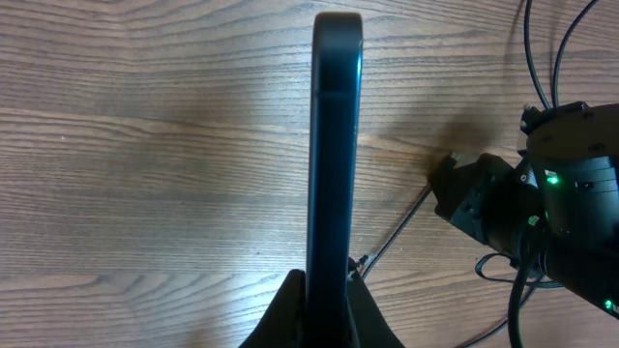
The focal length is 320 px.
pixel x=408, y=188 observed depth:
36.1cm.
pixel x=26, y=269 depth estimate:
30.7cm.
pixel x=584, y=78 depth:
37.0cm.
